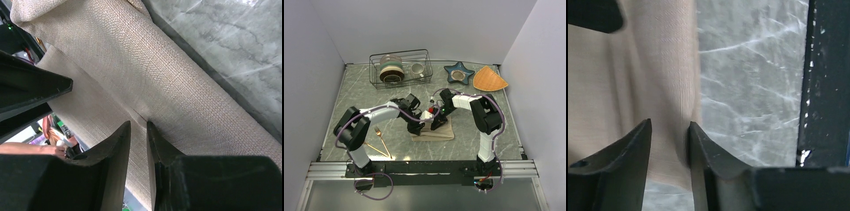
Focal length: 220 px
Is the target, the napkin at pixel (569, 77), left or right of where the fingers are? left
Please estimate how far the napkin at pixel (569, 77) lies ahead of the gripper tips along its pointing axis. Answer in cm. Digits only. 2.8
